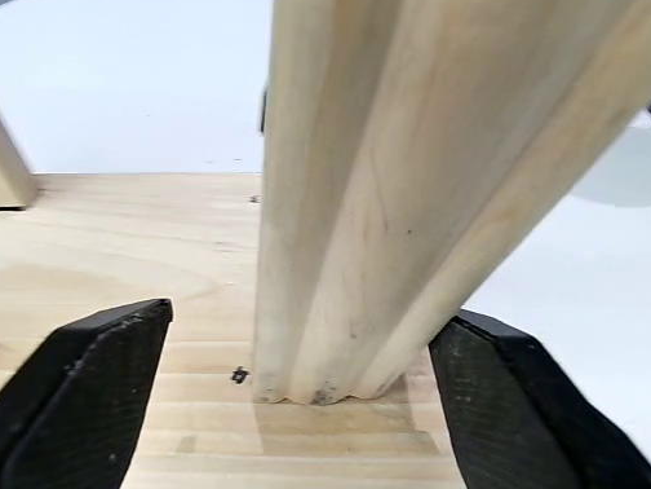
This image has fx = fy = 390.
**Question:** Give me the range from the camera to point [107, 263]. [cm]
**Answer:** 16 cm.

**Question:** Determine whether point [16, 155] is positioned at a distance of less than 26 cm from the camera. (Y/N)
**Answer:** Y.

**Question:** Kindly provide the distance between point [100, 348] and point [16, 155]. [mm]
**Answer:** 178 mm.

